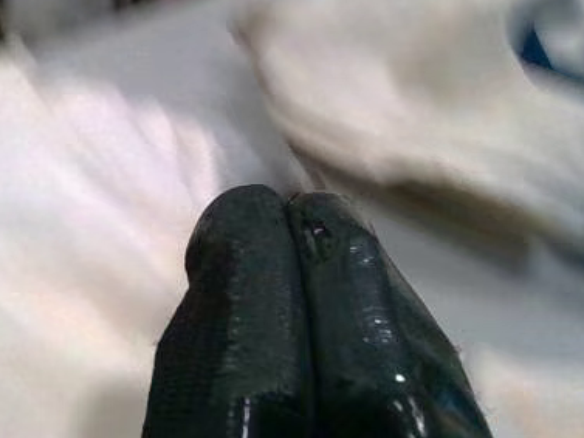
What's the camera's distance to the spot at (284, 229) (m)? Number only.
0.081
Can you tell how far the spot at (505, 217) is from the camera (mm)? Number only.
228
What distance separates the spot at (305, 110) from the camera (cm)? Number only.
31.2
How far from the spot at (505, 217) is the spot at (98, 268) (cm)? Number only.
14.1
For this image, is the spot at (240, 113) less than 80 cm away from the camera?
Yes
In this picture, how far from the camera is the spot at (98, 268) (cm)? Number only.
20.1
